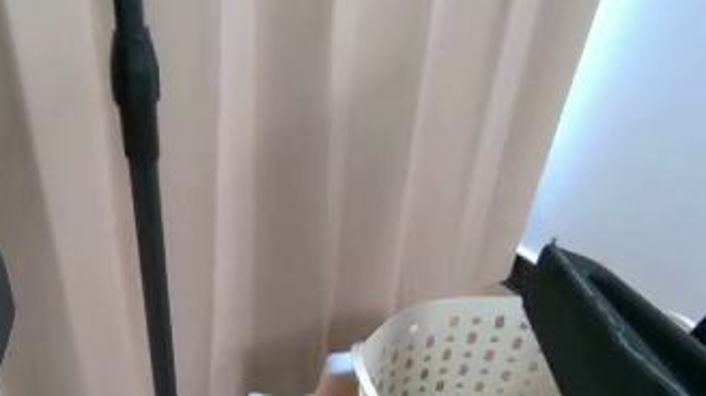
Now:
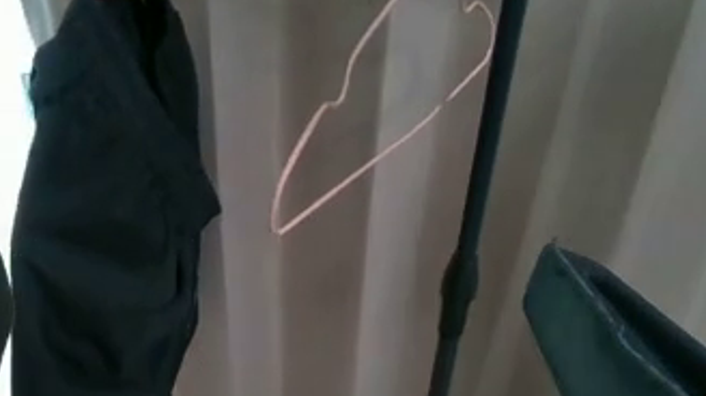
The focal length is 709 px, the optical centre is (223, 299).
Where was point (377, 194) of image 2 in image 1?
[16, 4]
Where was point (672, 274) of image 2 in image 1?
[394, 91]
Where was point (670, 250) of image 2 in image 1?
[387, 61]
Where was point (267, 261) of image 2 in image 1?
out of view
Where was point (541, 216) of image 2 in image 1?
[241, 27]
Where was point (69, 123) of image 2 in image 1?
out of view
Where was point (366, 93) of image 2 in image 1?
out of view
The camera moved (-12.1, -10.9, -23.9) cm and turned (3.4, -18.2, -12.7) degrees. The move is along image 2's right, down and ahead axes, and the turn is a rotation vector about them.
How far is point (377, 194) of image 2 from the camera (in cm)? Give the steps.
Same point in image 1: (16, 4)
Lens distortion: small
Without the rotation = (16, 4) rotated by (-3.4, 18.2, 12.7) degrees = (308, 47)
Disparity in y = 47 − 194 = -147 px
Pixels from centre = 47 − 299 = -252 px
Depth = (focal length × move down − pixels from centre × move ahead) / disparity = (709 × (-10.9) − (-252) × (-23.9)) / (-147) = (-7728.1 − 6022.8) / (-147) = -13750.9 / (-147) = 93.5 cm
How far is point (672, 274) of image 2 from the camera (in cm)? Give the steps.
Same point in image 1: (394, 91)
Lens distortion: small
Without the rotation = (394, 91) rotated by (-3.4, 18.2, 12.7) degrees = (701, 183)
Disparity in y = 183 − 274 = -91 px
Pixels from centre = 183 − 299 = -116 px
Depth = (focal length × move down − pixels from centre × move ahead) / disparity = (709 × (-10.9) − (-116) × (-23.9)) / (-91) = (-7728.1 − 2772.4) / (-91) = -10500.5 / (-91) = 115.4 cm
